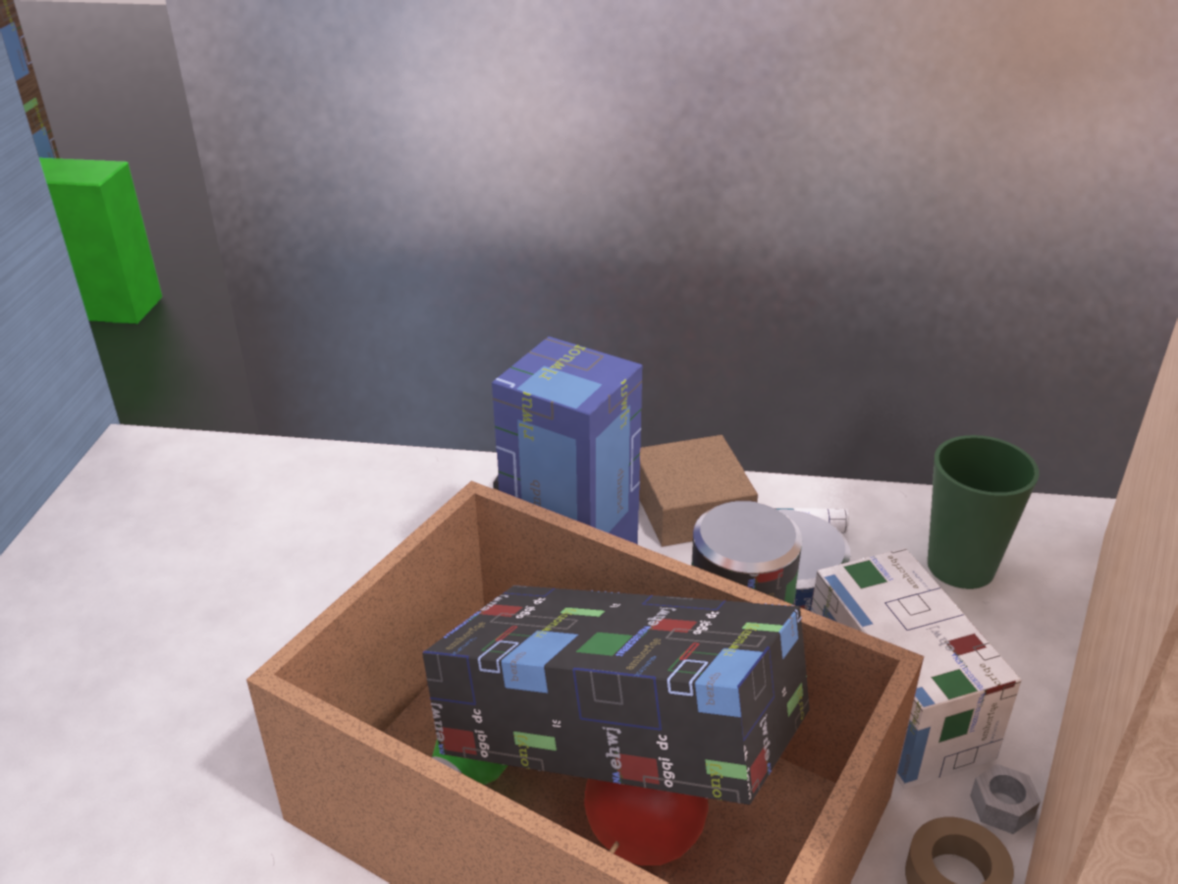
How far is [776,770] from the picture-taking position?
68.6 centimetres

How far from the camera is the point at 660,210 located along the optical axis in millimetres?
1134

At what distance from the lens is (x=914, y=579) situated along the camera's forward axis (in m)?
0.722

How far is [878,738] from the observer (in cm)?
55.9

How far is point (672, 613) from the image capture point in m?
0.603

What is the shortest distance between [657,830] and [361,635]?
0.202 m

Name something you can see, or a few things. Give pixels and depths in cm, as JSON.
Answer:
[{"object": "nut", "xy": [1010, 788], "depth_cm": 67.0}]

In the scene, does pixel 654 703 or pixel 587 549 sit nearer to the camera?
pixel 654 703

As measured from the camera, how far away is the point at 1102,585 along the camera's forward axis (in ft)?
2.327

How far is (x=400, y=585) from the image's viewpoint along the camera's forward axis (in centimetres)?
67.7

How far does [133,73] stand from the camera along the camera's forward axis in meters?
4.350

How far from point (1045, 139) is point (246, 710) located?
2.781 ft

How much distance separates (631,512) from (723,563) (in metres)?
0.105

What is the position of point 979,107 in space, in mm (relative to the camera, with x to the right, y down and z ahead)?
(358, -307, 1034)

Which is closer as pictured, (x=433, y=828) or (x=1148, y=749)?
(x=1148, y=749)

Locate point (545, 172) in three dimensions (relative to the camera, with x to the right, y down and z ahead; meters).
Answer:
(-0.044, -0.269, 1.127)

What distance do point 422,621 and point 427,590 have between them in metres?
0.021

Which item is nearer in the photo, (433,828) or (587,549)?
(433,828)
